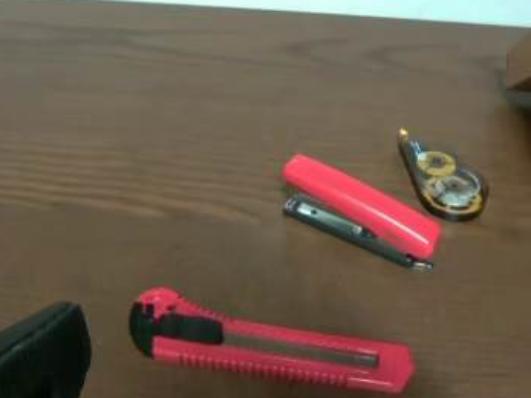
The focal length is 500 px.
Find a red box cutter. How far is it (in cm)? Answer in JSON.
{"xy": [182, 334], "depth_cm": 24.6}
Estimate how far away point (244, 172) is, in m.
0.364
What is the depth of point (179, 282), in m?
0.286
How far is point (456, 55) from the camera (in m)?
0.530
